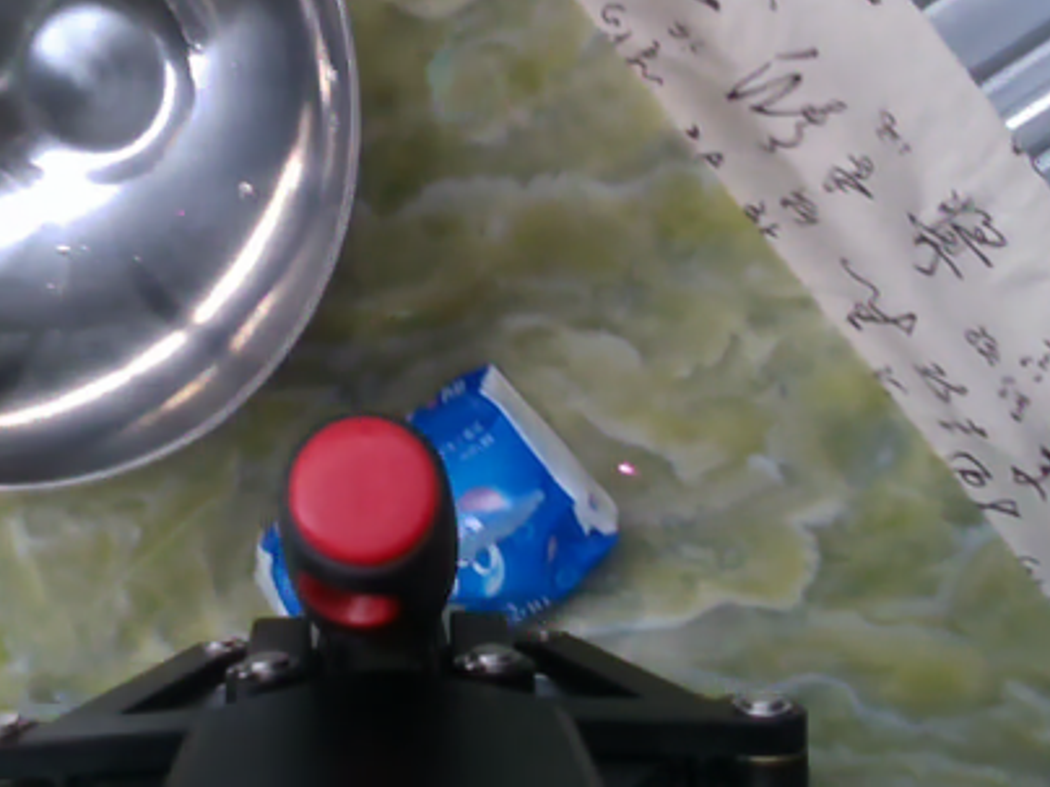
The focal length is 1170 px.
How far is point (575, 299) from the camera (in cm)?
52.2
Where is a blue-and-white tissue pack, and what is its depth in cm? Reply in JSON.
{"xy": [534, 510], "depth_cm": 49.8}
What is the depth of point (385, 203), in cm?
52.1
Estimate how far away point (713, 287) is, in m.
0.513
